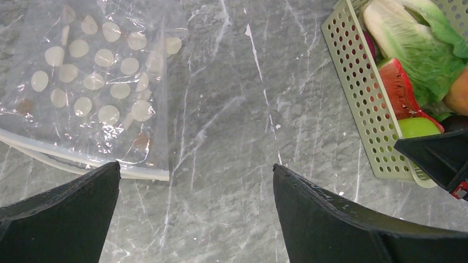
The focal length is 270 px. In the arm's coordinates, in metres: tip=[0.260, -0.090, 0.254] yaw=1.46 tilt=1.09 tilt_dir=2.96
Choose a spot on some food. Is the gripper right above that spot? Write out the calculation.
Food: pixel (420, 43)
Going straight down, the gripper lands at: (180, 182)
Gap right in the image ≈ 0.325 m
Gap up in the image ≈ 0.193 m
Image right, in the arm's axes = (cos(yaw), sin(yaw)) = (cos(1.46), sin(1.46)) = (0.111, 0.994)
Image up, in the arm's axes = (-sin(yaw), cos(yaw)) = (-0.994, 0.111)
Move = gap right × image right + gap up × image up = 0.325 × (0.111, 0.994) + 0.193 × (-0.994, 0.111) = (-0.156, 0.344) m
New position = tip + move = (0.260, -0.090) + (-0.156, 0.344) = (0.104, 0.254) m
Length of the move = √((-0.156)² + 0.344²) = 0.378 m
Lined up (within 0.02 m)? 0.378 ≥ 0.02, so no
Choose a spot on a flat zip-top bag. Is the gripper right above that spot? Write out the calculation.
Flat zip-top bag: pixel (94, 74)
Going straight down, the gripper lands at: (180, 182)
Gap right in the image ≈ -0.135 m
Gap up in the image ≈ 0.157 m
Image right, in the arm's axes = (cos(yaw), sin(yaw)) = (cos(1.46), sin(1.46)) = (0.111, 0.994)
Image up, in the arm's axes = (-sin(yaw), cos(yaw)) = (-0.994, 0.111)
Move = gap right × image right + gap up × image up = -0.135 × (0.111, 0.994) + 0.157 × (-0.994, 0.111) = (-0.171, -0.117) m
New position = tip + move = (0.260, -0.090) + (-0.171, -0.117) = (0.089, -0.207) m
Length of the move = √((-0.171)² + (-0.117)²) = 0.207 m
Lined up (within 0.02 m)? 0.207 ≥ 0.02, so no
